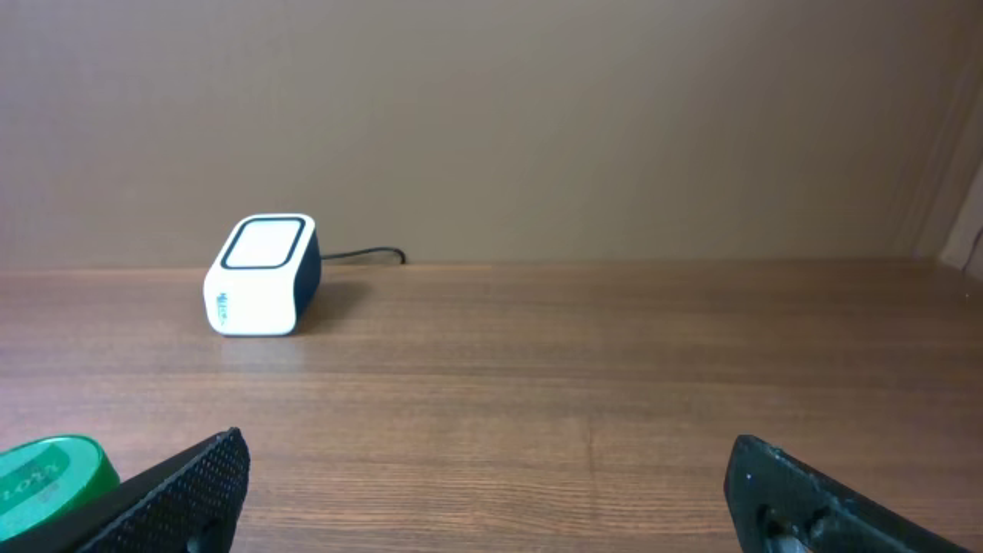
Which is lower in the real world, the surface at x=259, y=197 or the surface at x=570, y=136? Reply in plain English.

It's the surface at x=259, y=197.

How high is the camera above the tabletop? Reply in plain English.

The camera is at 25.9 centimeters.

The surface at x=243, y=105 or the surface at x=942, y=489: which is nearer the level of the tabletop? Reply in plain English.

It's the surface at x=942, y=489.

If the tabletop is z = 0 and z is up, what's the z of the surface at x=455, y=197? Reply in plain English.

It's 8.6 centimeters up.

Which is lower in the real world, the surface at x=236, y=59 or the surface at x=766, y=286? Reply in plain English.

The surface at x=766, y=286 is lower.

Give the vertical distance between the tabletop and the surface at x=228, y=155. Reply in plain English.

It's 14.3 centimeters up.

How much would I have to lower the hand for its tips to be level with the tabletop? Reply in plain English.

The drop is 18.7 centimeters.

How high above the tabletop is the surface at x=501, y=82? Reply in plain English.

It's 21.6 centimeters up.

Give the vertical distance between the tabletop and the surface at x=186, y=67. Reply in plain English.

Its height is 24.1 centimeters.

